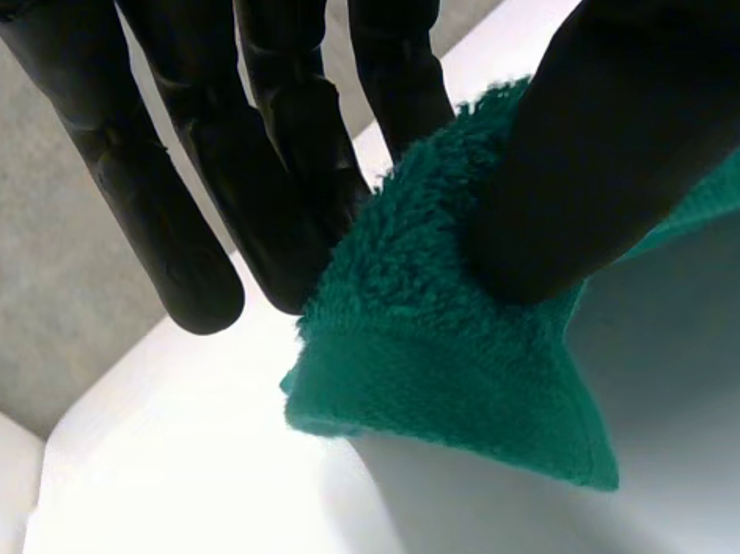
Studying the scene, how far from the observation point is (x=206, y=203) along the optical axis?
710mm

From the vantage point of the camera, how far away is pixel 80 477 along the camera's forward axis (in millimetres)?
535

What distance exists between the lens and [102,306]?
2.273 feet

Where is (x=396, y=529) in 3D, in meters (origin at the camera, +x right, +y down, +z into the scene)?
(0.012, 0.114, 0.271)

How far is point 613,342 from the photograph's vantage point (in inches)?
10.90

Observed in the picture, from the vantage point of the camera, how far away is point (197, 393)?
1.654ft

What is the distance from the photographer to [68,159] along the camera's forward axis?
2.110 ft

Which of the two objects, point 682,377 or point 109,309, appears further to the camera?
point 109,309

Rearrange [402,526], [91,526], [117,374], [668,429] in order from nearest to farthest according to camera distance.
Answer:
[668,429], [402,526], [91,526], [117,374]

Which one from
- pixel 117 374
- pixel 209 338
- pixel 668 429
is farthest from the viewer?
pixel 117 374

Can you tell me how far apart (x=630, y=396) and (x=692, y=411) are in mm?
26

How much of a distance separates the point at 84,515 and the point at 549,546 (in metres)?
0.398

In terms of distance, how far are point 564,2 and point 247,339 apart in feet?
1.495

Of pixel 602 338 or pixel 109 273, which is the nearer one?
pixel 602 338

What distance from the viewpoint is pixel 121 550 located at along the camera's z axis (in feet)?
1.322

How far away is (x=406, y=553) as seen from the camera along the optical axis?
0.258 metres

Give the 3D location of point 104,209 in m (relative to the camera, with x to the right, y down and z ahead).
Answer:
(-0.287, -0.072, 0.669)

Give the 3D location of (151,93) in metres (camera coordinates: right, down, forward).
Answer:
(-0.229, -0.192, 0.657)

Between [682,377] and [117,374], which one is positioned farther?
[117,374]

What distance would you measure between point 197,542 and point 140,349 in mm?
380

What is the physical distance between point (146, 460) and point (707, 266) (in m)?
0.409

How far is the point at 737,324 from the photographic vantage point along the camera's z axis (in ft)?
0.799

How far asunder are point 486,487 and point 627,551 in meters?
0.067
